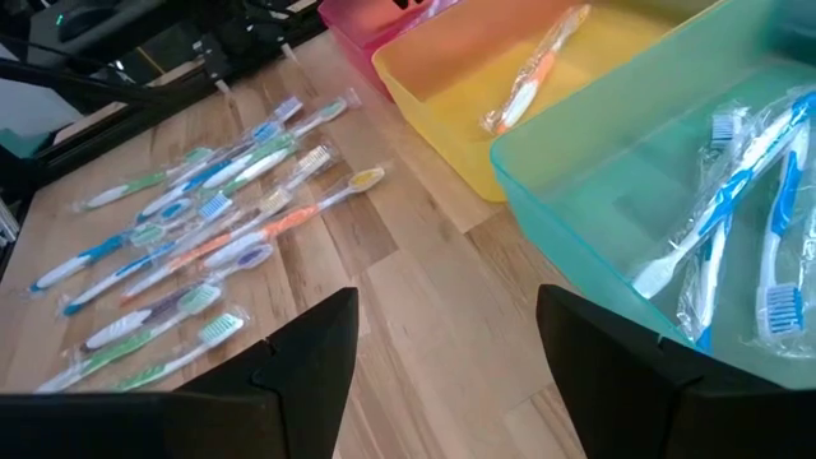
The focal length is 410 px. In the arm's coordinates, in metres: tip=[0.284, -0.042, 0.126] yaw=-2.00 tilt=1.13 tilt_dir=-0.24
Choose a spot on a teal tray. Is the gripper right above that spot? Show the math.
Teal tray: pixel (596, 166)
Going straight down, the gripper lands at: (534, 438)
Gap right in the image ≈ 0.075 m
Gap up in the image ≈ 0.173 m
Image right, in the arm's axes = (cos(yaw), sin(yaw)) = (cos(-2.00), sin(-2.00)) = (-0.416, -0.909)
Image up, in the arm's axes = (-sin(yaw), cos(yaw)) = (0.909, -0.416)
Move = gap right * image right + gap up * image up = 0.075 * (-0.416, -0.909) + 0.173 * (0.909, -0.416) = (0.126, -0.140) m
Target = tip + move = (0.284, -0.042) + (0.126, -0.140) = (0.410, -0.182) m
Length of the move = sqrt(0.126^2 + (-0.140)^2) = 0.188 m
Lined up (within 0.02 m)? 0.188 >= 0.02, so no
